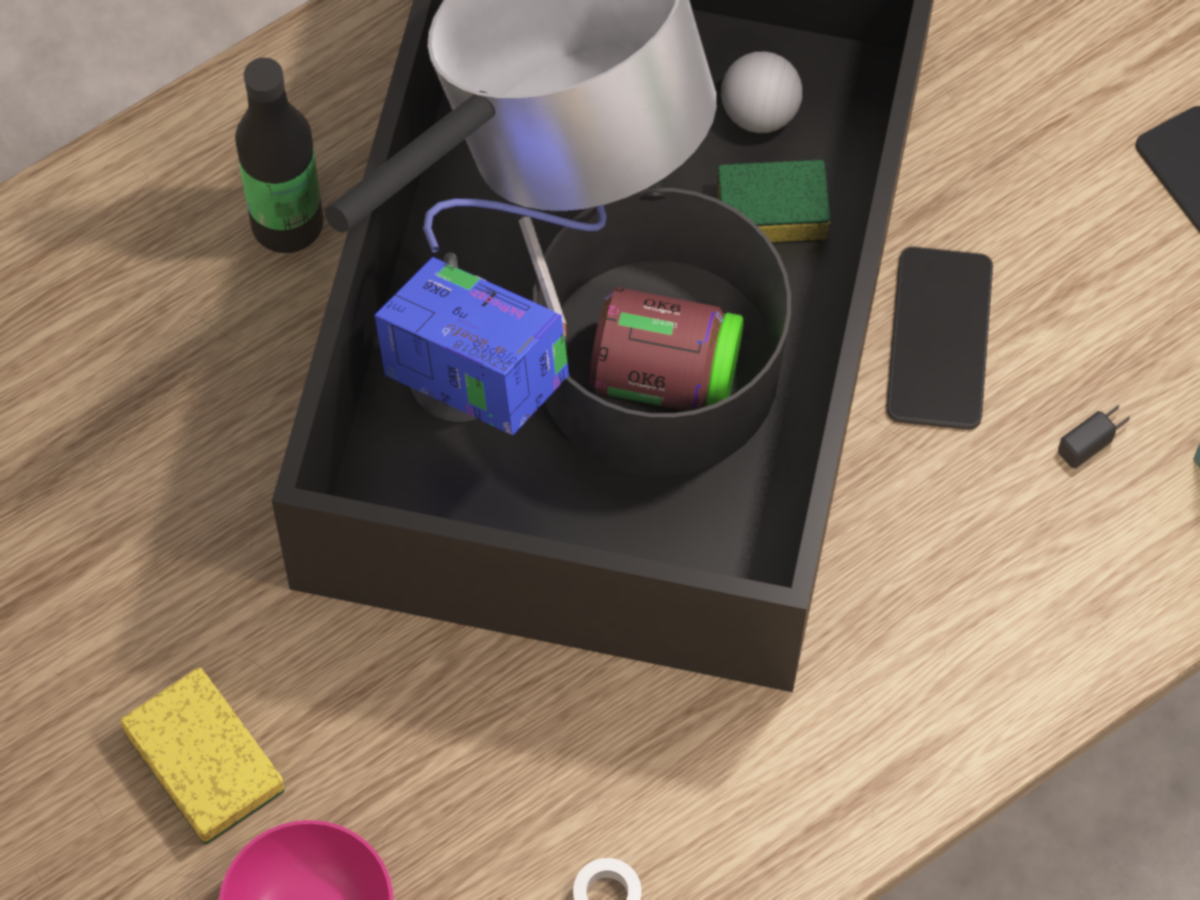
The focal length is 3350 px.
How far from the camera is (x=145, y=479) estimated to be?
265.3cm

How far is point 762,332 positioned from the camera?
2704 millimetres

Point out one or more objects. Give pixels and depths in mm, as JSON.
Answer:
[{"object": "pot", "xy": [567, 127], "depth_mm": 2483}]

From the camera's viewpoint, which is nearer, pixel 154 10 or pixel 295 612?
pixel 295 612

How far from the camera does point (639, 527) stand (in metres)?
2.635

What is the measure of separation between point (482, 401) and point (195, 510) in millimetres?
278

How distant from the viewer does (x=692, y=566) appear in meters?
2.622

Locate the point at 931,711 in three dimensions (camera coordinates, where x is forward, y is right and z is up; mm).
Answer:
(2575, 255, -201)

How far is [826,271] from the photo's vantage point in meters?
2.732

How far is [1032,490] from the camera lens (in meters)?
2.654

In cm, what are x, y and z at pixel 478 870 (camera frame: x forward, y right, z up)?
(252.0, -9.1, -31.6)

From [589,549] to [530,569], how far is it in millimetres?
53

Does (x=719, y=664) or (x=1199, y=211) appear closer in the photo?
(x=719, y=664)

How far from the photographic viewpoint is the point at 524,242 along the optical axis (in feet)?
8.995

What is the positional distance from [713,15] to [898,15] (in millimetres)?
162

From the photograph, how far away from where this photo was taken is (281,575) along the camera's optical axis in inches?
103.13

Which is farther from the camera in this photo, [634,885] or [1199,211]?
[1199,211]

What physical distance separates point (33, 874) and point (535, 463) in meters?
0.505
